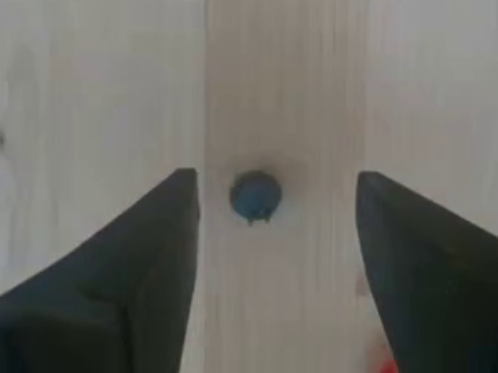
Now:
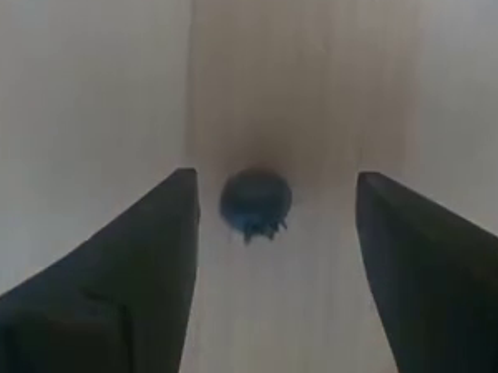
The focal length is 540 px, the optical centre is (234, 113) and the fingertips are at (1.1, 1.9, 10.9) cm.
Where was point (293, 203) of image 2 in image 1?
[284, 195]
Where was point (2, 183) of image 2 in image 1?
[73, 191]
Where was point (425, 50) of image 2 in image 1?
[375, 82]
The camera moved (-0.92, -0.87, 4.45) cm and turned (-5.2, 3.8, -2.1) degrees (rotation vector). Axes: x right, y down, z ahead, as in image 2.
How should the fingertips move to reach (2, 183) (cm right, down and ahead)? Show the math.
Match in image 1: (73, 191)
Lens distortion: small
Without the rotation = (73, 191) rotated by (5.2, -3.8, 2.1) degrees = (33, 136)
Parallax in y = 136 − 183 = -47 px
Pixels from centre = 136 − 113 = 23 px
Depth = (focal length × move down − pixels from centre × move ahead) / parallax = (540 × (-0.87) − 23 × 4.45) / (-47) = (-469.8 − 102.35) / (-47) = -572.15 / (-47) = 12.2 cm
Right of the camera = (x − centre x) × depth / focal length = (2 − 234) × 12.2 / 540 = -5.2 cm
Down from the camera = (y − centre y) × depth / focal length = (183 − 113) × 12.2 / 540 = 1.6 cm
From the fingertips = (right, down, depth) − fingertips = (-5.2, 1.6, 12.2) − (1.1, 1.9, 10.9) = (-6.3, -0.3, 1.3) cm
Between the fingers? no
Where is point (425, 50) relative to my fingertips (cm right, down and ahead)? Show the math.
Match in image 1: (375, 82)
Lens distortion: small
Without the rotation = (375, 82) rotated by (5.2, -3.8, 2.1) degrees = (340, 38)
Parallax in x = 340 − 425 = -85 px
Pixels from centre = 340 − 234 = 106 px
Depth = (focal length × move right − pixels from centre × move ahead) / parallax = (540 × (-0.92) − 106 × 4.45) / (-85) = (-496.8 − 471.7) / (-85) = -968.5 / (-85) = 11.4 cm
Right of the camera = (x − centre x) × depth / focal length = (425 − 234) × 11.4 / 540 = 4.0 cm
Down from the camera = (y − centre y) × depth / focal length = (50 − 113) × 11.4 / 540 = -1.3 cm
From the fingertips = (right, down, depth) − fingertips = (4.0, -1.3, 11.4) − (1.1, 1.9, 10.9) = (2.9, -3.2, 0.5) cm
Between the fingers? no
